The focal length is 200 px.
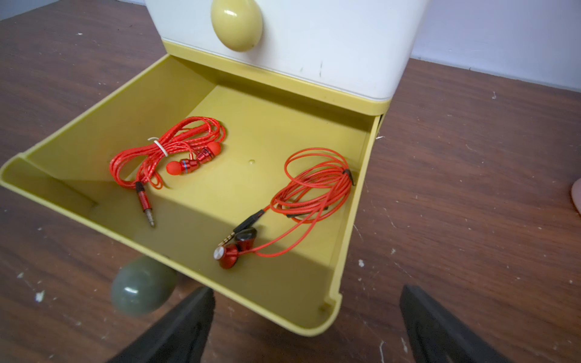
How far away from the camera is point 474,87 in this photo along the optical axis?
30.2 cm

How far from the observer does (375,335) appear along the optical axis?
0.130 m

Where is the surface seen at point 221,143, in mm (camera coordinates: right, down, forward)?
(-81, -38, 207)

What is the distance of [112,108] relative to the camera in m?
0.153

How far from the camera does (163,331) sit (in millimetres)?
72

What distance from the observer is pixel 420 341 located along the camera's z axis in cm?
8.2

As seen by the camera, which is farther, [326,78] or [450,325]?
[326,78]

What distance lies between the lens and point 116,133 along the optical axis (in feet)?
0.524

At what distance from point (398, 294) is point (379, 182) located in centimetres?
9.1

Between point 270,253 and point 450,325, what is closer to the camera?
point 450,325

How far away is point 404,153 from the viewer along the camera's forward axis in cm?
22.0

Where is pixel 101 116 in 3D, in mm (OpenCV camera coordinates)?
(-145, -45, 148)

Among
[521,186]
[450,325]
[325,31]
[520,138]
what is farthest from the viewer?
[520,138]

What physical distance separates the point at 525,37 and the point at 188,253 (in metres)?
0.496

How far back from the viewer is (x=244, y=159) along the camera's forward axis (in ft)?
0.652

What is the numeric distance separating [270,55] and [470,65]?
373 millimetres

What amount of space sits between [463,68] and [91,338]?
0.527 meters

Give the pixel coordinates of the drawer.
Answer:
(276, 301)
